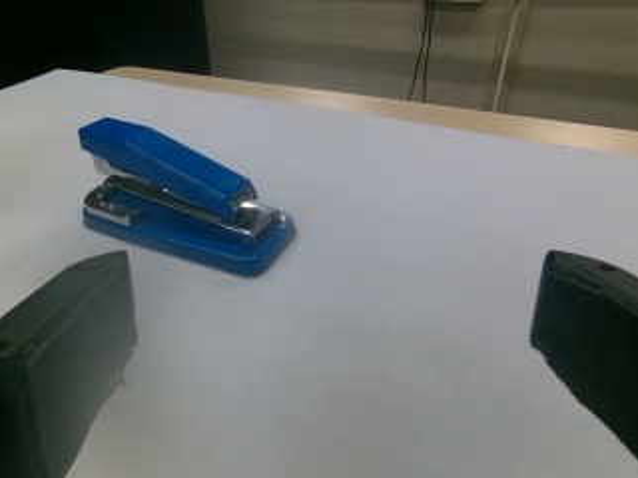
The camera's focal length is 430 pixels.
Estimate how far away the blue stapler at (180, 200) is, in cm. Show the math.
Real size ≈ 5.7 cm
Edge pixels: (164, 251), (196, 154)
Size in pixels = √((196 - 164)² + (251 - 154)²) = 102 px
Depth = focal length × real size / size in pixels = 430 × 5.7 / 102 = 24.0 cm
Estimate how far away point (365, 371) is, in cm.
17.7
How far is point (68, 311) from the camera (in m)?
0.069
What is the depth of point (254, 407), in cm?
16.8
